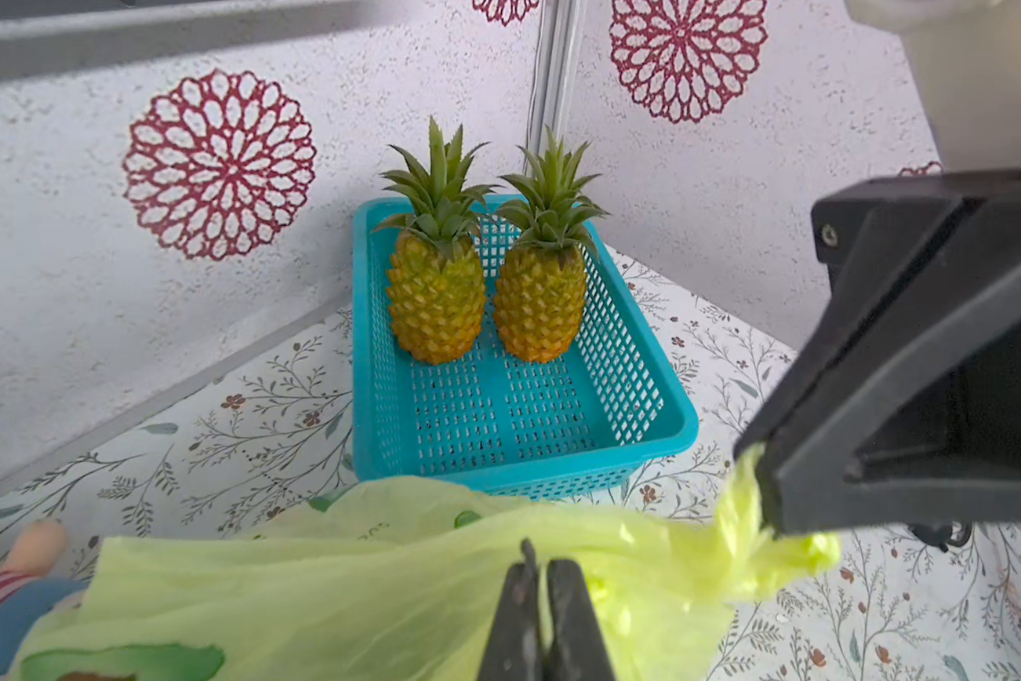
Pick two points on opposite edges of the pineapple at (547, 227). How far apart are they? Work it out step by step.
True span ≈ 21.4 cm
Edges: (523, 359), (563, 145)
Span in pixels = sqrt((563 - 523)^2 + (359 - 145)^2) = 218 px
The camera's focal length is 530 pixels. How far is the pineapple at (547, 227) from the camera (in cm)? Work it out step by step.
Depth = focal length * true span / span in pixels = 530 * 21.4 / 218 = 52.0 cm
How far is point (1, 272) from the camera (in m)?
0.363
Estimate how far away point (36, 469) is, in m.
0.426
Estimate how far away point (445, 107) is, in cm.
64.7
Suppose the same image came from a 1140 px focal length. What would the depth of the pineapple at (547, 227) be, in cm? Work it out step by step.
Depth = focal length * true span / span in pixels = 1140 * 21.4 / 218 = 111.9 cm
